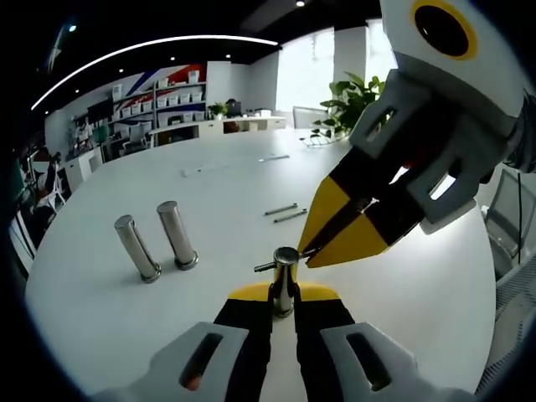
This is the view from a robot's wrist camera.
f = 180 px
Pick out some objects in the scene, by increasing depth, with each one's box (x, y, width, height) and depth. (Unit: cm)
- green potted plant: [311, 72, 73, 67]; 63.1 cm
- gray mesh chair: [293, 106, 35, 23]; 153.0 cm
- green potted plant: [209, 103, 19, 17]; 272.6 cm
- white storage bin: [142, 100, 10, 12]; 316.3 cm
- white storage bin: [157, 96, 11, 12]; 334.1 cm
- white storage bin: [188, 70, 11, 14]; 354.3 cm
- white storage bin: [180, 93, 10, 11]; 365.9 cm
- white storage bin: [192, 92, 11, 10]; 385.5 cm
- white storage bin: [183, 112, 10, 10]; 394.4 cm
- white storage bin: [194, 111, 11, 10]; 411.6 cm

